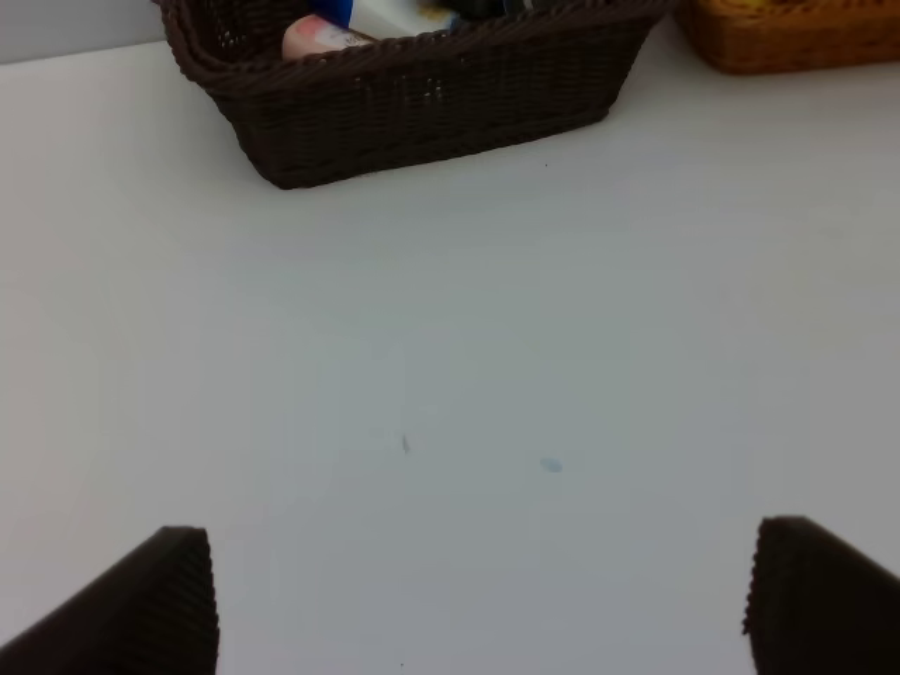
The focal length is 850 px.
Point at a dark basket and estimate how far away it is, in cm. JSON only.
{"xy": [473, 87], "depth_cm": 50.5}
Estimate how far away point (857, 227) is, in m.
0.523
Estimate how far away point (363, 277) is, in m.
0.495
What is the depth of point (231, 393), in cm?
44.7
